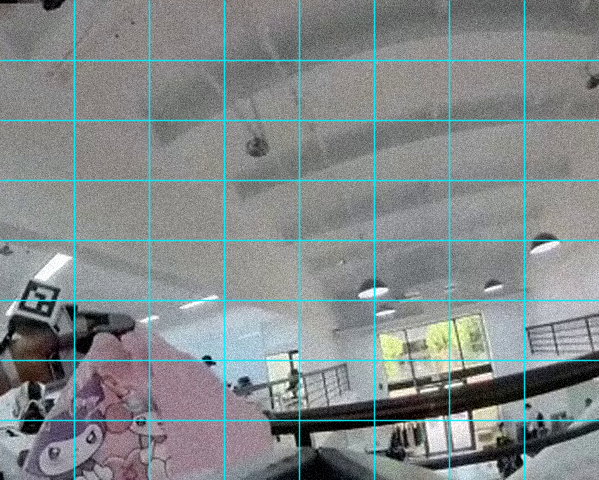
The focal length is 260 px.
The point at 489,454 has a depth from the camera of 0.52 m.
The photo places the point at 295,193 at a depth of 4.35 m.
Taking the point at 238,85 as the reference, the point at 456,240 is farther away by 3.15 m.
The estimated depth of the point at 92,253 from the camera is 1.77 m.
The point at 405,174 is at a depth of 4.19 m.
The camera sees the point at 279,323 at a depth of 5.90 m.
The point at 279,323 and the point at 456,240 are 4.65 m apart.
